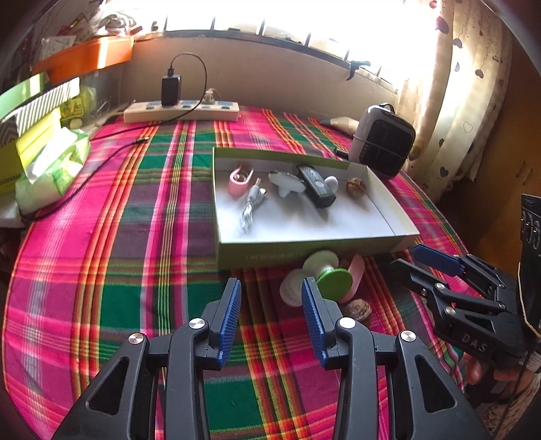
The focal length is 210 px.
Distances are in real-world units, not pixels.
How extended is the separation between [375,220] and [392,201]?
3.7cm

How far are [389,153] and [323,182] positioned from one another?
0.188 meters

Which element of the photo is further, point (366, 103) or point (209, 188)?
point (366, 103)

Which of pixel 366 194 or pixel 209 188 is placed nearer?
pixel 209 188

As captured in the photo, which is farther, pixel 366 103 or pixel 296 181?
pixel 366 103

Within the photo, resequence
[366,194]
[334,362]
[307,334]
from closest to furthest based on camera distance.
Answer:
[334,362] < [307,334] < [366,194]

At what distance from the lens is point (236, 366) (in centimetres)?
11.8

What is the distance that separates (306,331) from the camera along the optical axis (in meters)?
0.146

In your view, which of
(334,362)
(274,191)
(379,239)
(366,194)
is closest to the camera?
(334,362)

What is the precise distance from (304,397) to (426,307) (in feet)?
0.588

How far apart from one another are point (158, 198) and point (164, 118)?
0.251 meters

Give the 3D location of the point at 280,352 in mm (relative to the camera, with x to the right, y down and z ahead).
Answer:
(7, 88, 131)

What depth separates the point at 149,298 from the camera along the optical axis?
0.437 ft

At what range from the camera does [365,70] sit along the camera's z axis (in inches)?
19.37

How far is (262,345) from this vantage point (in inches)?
5.22

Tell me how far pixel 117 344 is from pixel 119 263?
0.070 meters

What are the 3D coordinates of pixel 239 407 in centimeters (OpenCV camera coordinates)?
(-2.0, 11.6, 9.8)

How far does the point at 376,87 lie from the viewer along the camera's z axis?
526 millimetres

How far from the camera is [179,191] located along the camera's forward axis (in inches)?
8.49

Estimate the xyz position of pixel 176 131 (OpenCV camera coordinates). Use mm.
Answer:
(-167, -177, 315)

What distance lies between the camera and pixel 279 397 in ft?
0.355

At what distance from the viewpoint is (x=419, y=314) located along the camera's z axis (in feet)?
0.577

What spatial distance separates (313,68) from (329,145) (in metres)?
0.301
